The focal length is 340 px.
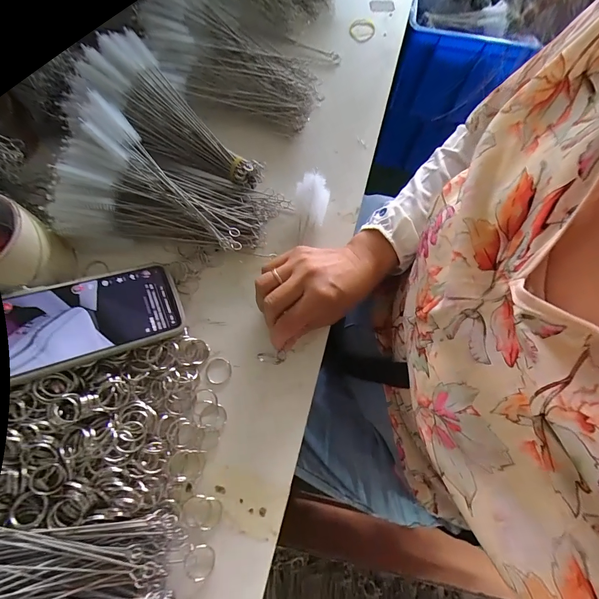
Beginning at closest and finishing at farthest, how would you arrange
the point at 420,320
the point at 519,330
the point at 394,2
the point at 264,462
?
the point at 519,330 → the point at 420,320 → the point at 264,462 → the point at 394,2

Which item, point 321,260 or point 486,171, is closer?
point 486,171

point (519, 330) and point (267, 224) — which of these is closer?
point (519, 330)

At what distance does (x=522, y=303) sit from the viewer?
17.1 centimetres

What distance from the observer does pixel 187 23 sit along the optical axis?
0.404 metres

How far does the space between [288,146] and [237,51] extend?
13.2 centimetres

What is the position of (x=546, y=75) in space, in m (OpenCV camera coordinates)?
(0.143, -0.130, 0.197)

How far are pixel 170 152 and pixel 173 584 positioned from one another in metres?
0.404

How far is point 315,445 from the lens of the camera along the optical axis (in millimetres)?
383

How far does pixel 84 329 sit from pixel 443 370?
0.293 meters

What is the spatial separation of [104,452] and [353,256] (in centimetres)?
27.3

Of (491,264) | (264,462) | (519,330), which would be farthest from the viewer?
(264,462)

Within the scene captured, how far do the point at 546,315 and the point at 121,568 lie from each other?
337 millimetres

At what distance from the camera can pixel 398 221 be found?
0.326 meters

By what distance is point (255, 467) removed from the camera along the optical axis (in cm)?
30.4

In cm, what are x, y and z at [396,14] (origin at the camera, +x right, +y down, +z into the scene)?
(13.8, -40.5, 48.3)

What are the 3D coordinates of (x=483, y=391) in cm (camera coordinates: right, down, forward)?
(10.3, 5.1, 19.0)

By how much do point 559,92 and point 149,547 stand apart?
1.380ft

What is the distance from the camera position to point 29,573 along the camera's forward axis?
9.72 inches

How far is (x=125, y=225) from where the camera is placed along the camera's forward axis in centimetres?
34.0

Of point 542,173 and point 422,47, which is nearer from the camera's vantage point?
point 542,173

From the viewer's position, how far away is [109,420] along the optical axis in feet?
0.954

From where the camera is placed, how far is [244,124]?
1.350 ft
